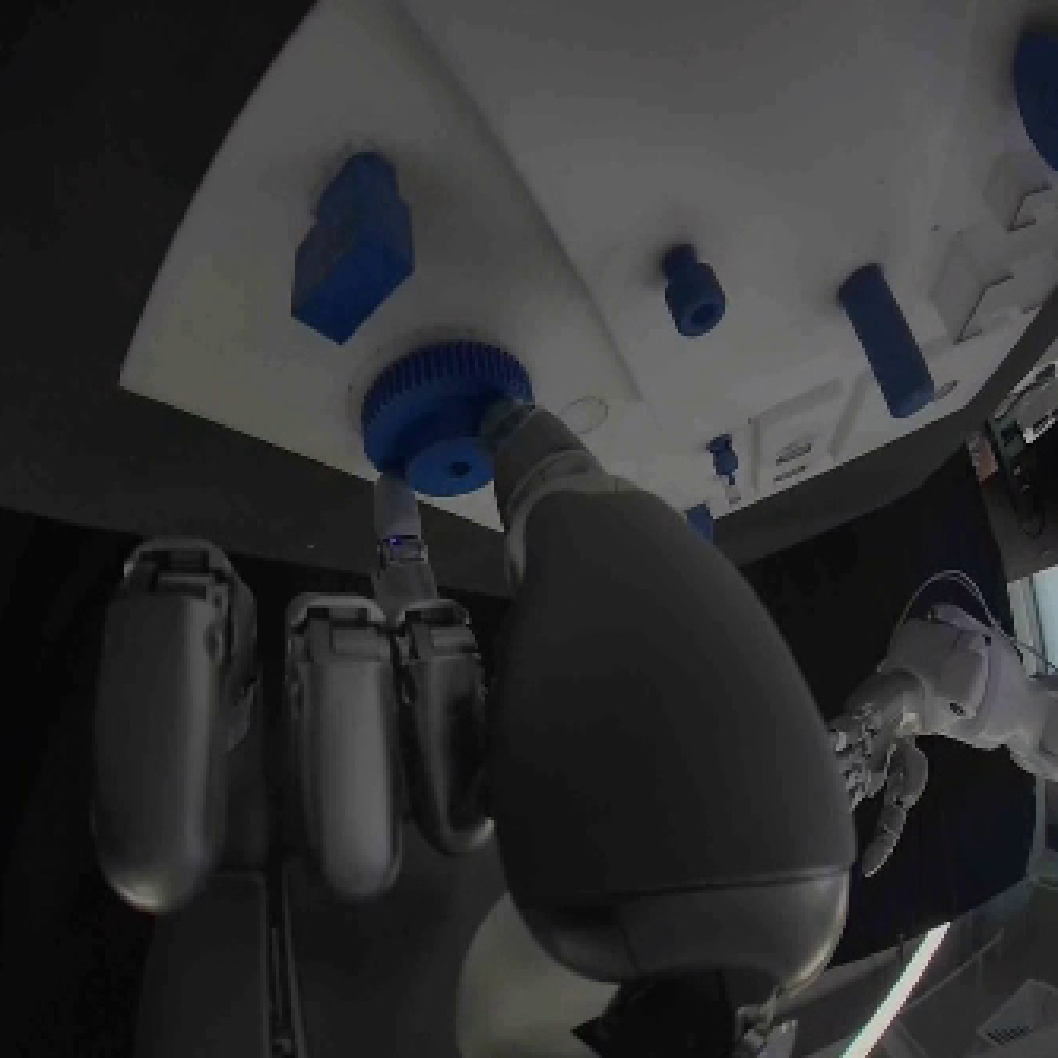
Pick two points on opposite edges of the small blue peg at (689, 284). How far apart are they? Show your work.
Actual size ≈ 1.7 cm
Edge pixels: (675, 249), (708, 331)
Apparent size = √((708 - 675)² + (331 - 249)²) = 88 px
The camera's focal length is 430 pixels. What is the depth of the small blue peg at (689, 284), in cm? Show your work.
Distance from the camera = focal length × actual size / apparent size = 430 × 1.7 / 88 = 8.3 cm
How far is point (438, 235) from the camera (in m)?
0.09
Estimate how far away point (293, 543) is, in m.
0.23
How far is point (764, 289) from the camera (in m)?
0.10
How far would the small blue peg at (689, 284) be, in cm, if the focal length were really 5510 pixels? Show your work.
Distance from the camera = focal length × actual size / apparent size = 5510 × 1.7 / 88 = 106.4 cm
